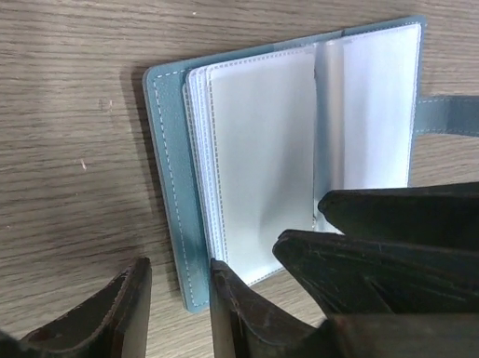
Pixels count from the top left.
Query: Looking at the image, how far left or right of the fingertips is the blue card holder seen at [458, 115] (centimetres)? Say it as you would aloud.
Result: Fifteen centimetres right
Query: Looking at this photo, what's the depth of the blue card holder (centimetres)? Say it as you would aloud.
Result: Twenty centimetres
